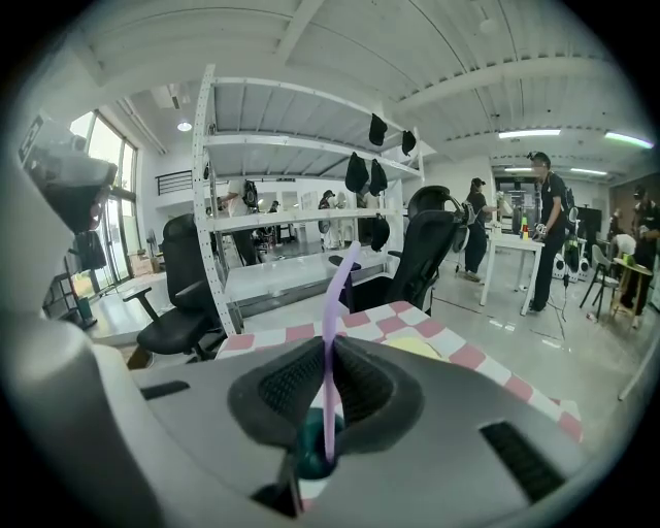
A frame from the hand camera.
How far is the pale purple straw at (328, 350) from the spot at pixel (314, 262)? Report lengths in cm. approximately 111.9 cm
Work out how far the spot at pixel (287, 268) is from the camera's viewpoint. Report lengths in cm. approximately 108.5 cm
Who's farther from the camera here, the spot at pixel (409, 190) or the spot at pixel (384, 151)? the spot at pixel (409, 190)
